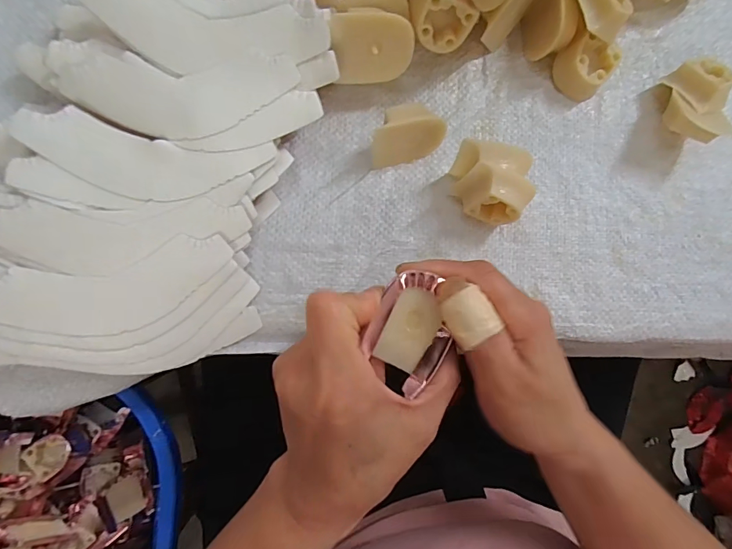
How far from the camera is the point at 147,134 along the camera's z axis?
0.224 meters

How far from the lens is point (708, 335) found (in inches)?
10.21

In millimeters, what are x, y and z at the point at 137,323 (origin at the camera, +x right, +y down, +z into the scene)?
(-123, 27, 237)

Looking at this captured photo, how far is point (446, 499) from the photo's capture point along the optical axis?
315 millimetres

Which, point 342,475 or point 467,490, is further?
point 467,490

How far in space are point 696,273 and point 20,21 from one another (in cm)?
45.6

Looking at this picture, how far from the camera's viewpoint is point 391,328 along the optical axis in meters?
0.195

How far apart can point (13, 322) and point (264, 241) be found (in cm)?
12.7

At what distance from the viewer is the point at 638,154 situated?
272mm

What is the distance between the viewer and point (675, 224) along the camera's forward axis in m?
0.267

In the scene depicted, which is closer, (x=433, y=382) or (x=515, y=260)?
(x=433, y=382)

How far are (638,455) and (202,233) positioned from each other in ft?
3.832

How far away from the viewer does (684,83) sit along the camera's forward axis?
25.5 centimetres

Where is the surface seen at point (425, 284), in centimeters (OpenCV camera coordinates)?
(2.9, 0.5, 19.5)

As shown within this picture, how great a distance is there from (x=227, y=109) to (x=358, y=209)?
3.53 inches

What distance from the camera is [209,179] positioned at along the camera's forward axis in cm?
22.9

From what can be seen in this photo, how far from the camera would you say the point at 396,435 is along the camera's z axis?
0.183m

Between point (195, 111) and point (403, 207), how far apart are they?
126 mm

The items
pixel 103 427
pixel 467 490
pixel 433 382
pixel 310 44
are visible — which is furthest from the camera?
pixel 103 427

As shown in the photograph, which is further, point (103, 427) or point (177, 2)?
point (103, 427)

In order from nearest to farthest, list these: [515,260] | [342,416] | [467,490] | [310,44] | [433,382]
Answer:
1. [342,416]
2. [433,382]
3. [310,44]
4. [515,260]
5. [467,490]

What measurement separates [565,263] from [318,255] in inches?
6.37

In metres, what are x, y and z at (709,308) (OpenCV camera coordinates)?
(0.237, 0.024, 0.262)
